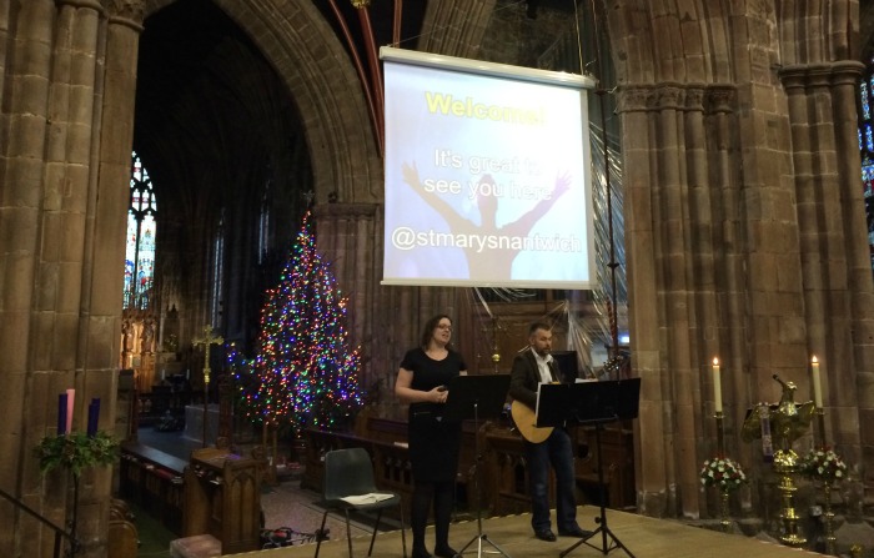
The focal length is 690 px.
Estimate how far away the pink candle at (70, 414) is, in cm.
435.9
